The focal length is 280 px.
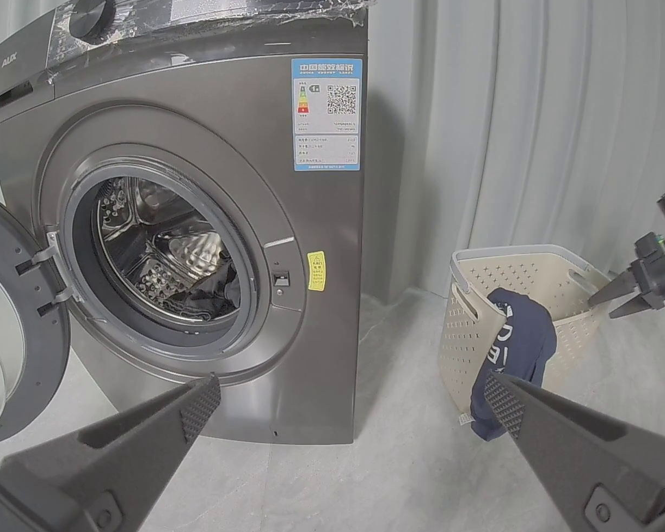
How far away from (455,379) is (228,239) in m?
0.615

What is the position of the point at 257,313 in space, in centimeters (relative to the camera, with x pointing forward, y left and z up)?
(38.5, 10.4, -6.6)

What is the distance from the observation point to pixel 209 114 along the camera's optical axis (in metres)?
0.247

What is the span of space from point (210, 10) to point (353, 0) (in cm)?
13.1

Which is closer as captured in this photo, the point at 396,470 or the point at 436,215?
the point at 396,470

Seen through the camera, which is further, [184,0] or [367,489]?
[367,489]

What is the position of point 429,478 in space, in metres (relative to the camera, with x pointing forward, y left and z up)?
(0.509, -0.198, -0.460)

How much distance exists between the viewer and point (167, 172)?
0.926 ft

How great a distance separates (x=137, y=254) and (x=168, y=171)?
0.456 metres

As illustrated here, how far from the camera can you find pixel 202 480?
1.664ft

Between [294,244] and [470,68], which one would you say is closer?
[294,244]

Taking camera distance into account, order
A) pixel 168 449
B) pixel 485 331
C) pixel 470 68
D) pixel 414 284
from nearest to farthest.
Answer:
pixel 168 449 → pixel 485 331 → pixel 470 68 → pixel 414 284

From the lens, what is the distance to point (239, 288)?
1.805 ft

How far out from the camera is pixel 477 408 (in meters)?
0.494

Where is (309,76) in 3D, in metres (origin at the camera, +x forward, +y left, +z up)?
(0.226, 0.023, 0.174)

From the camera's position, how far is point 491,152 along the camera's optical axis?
2.601 feet

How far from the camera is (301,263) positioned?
0.337 metres

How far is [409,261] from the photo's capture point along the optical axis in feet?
3.226

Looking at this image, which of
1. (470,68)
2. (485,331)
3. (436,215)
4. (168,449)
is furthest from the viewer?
(436,215)

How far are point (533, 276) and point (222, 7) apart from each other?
34.92 inches

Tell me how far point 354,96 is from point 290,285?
0.764 feet

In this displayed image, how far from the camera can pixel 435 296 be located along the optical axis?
1.045m

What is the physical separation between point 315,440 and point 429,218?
0.749 meters
